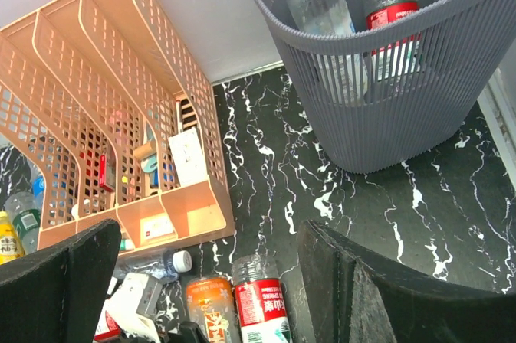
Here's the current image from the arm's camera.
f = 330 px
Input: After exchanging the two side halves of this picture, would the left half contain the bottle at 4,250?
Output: no
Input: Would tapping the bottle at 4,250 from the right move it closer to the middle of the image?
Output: no
